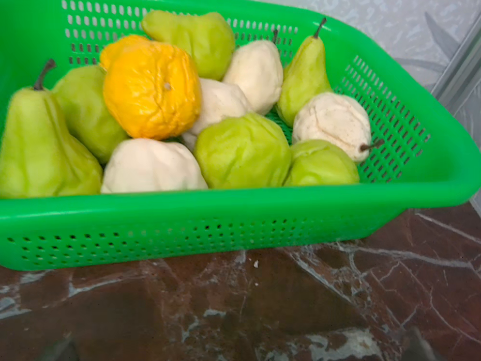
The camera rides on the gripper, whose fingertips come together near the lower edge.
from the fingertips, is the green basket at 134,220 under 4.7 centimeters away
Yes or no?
no
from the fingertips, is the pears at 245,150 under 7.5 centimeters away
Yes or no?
no
